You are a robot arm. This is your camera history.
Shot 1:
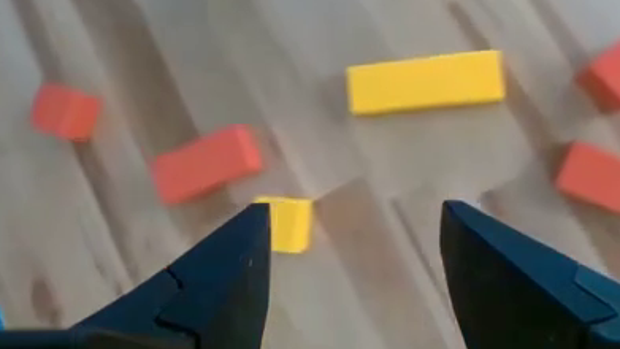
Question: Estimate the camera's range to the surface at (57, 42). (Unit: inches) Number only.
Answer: 14.4

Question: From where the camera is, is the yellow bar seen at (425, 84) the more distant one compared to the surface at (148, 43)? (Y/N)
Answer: N.

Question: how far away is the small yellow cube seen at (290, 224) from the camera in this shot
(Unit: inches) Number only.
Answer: 11.9

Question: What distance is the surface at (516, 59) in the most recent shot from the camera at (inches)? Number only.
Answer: 12.1

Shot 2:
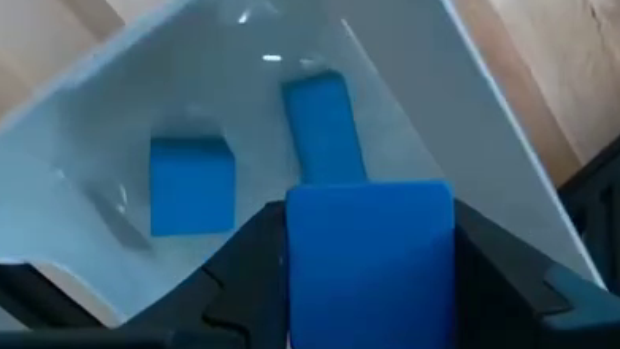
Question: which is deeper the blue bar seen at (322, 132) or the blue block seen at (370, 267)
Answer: blue bar

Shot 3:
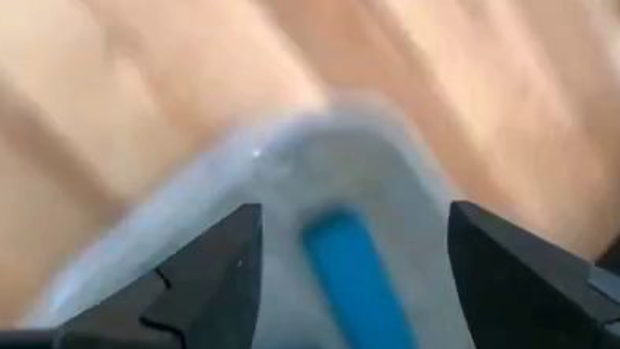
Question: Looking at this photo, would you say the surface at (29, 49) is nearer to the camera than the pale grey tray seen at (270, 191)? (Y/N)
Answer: Y.

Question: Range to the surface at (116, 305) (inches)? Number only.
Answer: 2.6

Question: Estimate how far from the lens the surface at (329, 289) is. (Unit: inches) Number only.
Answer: 8.7

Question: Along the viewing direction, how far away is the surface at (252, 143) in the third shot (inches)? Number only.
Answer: 8.2

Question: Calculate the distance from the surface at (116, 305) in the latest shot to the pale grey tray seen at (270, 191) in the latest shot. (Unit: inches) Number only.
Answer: 5.8

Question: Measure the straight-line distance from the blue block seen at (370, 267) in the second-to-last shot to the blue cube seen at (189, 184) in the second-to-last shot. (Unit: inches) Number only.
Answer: 4.2

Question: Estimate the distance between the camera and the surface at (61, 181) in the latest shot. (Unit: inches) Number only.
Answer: 7.5

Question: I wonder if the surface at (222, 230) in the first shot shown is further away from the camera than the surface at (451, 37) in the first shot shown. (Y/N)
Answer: N.

